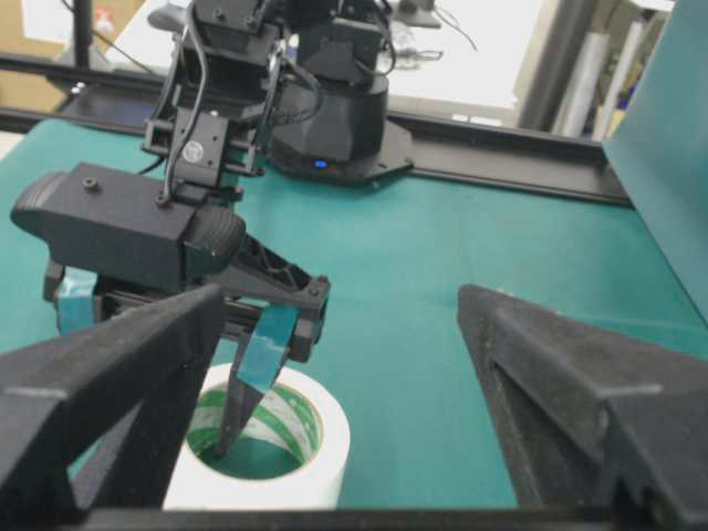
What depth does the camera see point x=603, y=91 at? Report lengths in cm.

408.3cm

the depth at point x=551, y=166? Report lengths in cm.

105.4cm

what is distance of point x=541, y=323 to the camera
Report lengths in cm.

12.0cm

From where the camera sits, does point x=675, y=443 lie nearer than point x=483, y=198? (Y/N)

Y

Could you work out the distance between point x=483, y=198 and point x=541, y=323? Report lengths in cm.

80.7cm

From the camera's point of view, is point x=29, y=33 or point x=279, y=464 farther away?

point x=29, y=33

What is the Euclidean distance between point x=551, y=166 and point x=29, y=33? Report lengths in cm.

283.7cm

